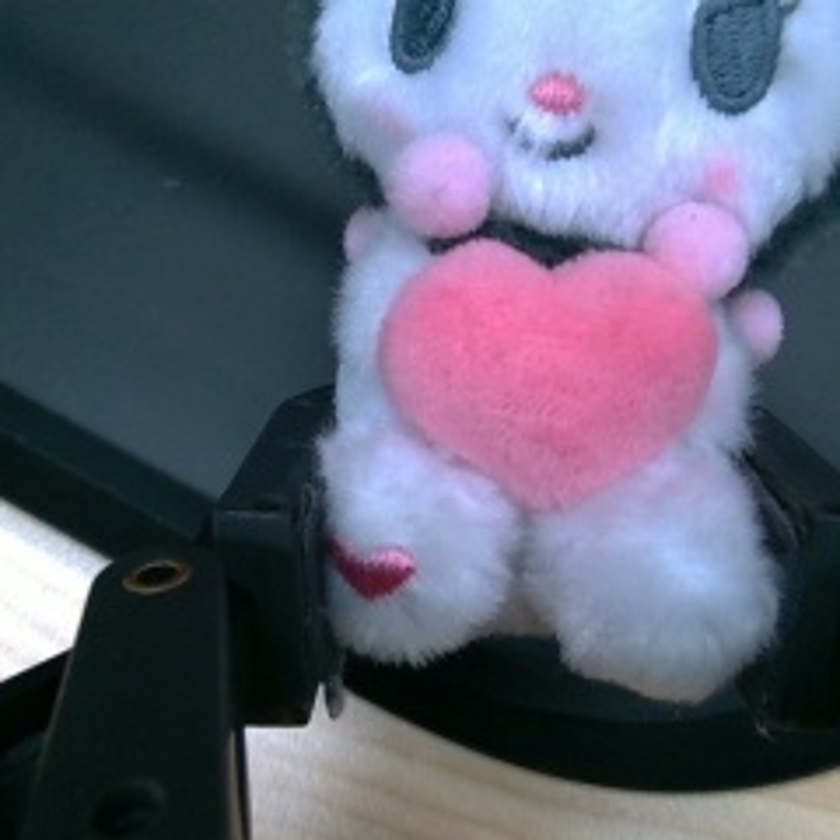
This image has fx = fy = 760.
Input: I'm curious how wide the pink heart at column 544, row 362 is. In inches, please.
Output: Approximately 0.9 inches.
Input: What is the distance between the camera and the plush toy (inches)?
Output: Approximately 2.4 inches.
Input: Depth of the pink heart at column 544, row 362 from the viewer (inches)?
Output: Approximately 2.2 inches.
